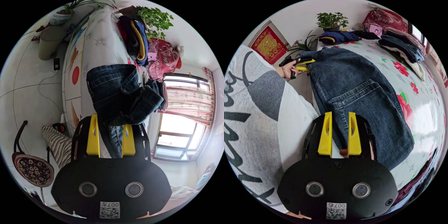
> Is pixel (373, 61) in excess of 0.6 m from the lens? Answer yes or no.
no
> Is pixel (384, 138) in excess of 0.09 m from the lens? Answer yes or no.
yes
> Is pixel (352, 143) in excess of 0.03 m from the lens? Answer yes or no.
yes
